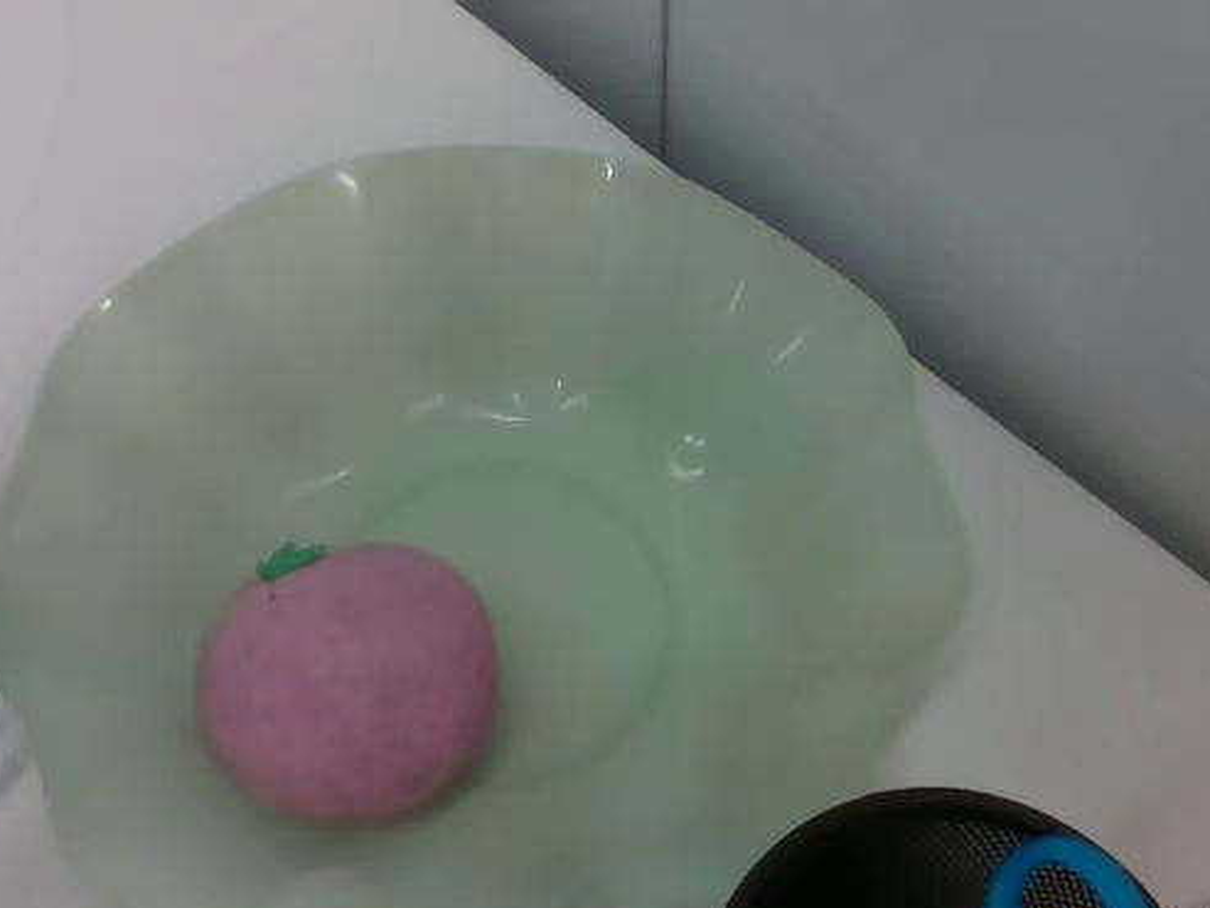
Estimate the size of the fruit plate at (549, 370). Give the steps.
True span ≈ 21.9 cm
Opposite edges: (59, 831), (866, 298)
Apparent span = sqrt((866 - 59)^2 + (831 - 298)^2) = 967 px
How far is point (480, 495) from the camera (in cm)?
39.5
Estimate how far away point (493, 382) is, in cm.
40.2
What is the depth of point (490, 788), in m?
0.359
